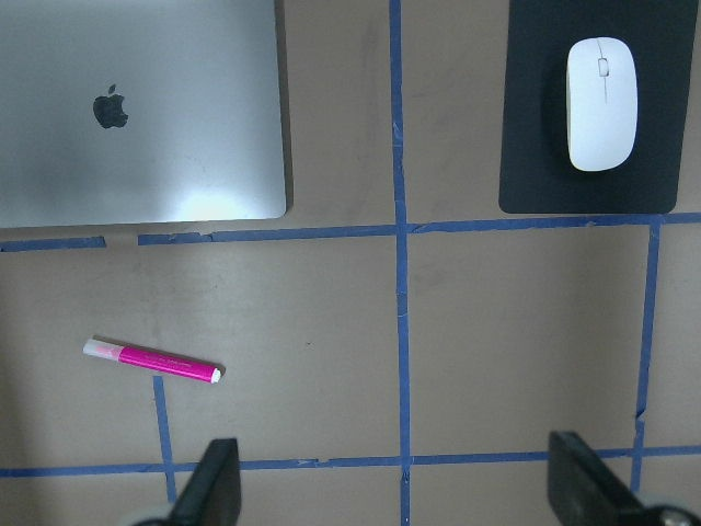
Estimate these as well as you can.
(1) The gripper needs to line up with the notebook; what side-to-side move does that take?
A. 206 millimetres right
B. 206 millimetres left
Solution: B.
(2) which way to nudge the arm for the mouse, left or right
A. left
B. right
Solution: B.
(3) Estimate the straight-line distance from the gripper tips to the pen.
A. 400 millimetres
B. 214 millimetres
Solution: A.
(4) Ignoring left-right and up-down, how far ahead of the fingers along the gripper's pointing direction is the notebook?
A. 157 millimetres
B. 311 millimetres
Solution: B.
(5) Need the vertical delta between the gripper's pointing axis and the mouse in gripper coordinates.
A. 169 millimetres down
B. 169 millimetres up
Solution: B.
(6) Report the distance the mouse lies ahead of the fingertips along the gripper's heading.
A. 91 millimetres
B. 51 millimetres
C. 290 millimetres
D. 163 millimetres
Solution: C.
